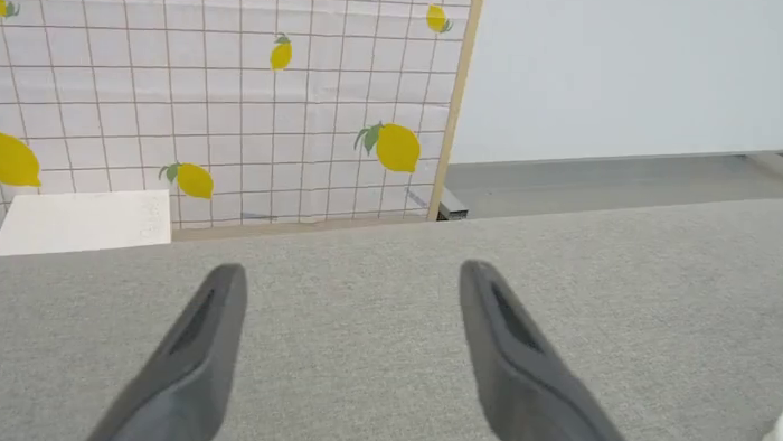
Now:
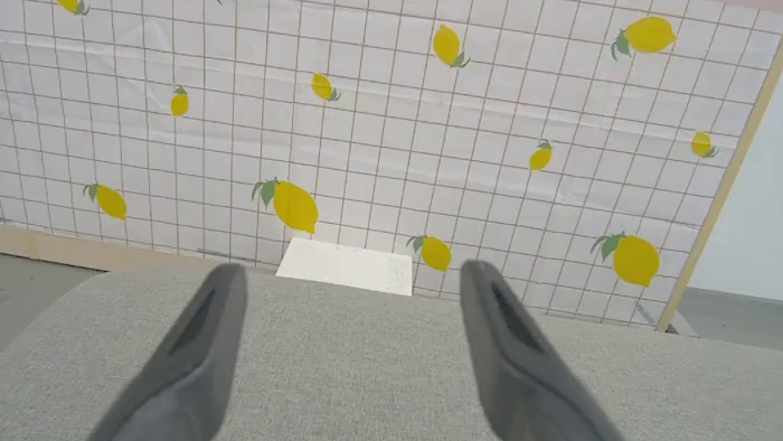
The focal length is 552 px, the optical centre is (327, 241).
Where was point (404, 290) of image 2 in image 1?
[163, 231]
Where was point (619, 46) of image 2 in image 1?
out of view
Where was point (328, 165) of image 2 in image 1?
[31, 99]
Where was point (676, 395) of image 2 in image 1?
[412, 307]
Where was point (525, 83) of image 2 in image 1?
out of view
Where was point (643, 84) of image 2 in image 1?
out of view
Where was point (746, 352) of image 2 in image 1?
[485, 233]
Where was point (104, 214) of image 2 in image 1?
out of view
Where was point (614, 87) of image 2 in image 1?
out of view
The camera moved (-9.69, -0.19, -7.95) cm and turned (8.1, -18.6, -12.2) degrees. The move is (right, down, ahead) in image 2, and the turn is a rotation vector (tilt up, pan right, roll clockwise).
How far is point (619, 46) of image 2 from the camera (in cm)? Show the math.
Match in image 1: out of view, so can't triangulate
Depth by eye: about 74.8 cm
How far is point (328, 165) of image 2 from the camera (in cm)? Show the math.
Match in image 1: (31, 99)
Lens distortion: small
With the camera's turn undone = (31, 99) rotated by (-8.1, 18.6, 12.2) degrees = (261, 156)
Shift in x = 261 - 328 = -67 px
Pixels from centre = 261 - 327 = -66 px
Depth = (focal length * move right - pixels from centre * move ahead) / shift = (552 * (-9.69) - (-66) * (-7.95)) / (-67) = (-5348.88 - 524.7) / (-67) = -5873.58 / (-67) = 87.7 cm
